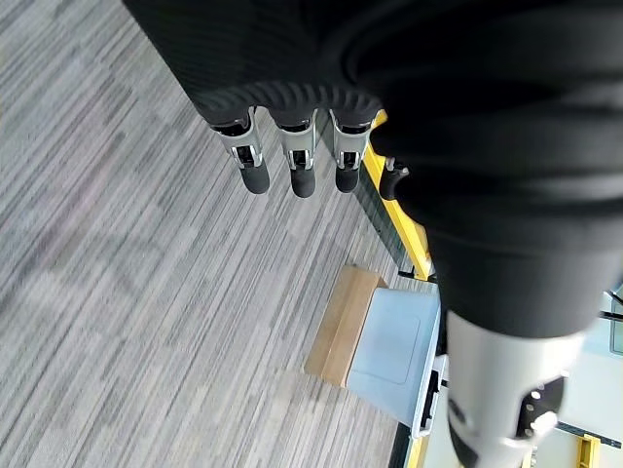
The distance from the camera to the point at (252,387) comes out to seventy-four centimetres.
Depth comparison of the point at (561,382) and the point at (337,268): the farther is the point at (337,268).
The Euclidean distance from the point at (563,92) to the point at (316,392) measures one hundred four centimetres.
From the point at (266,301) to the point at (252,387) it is twenty-one centimetres.
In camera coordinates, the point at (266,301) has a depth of seventy-three centimetres.
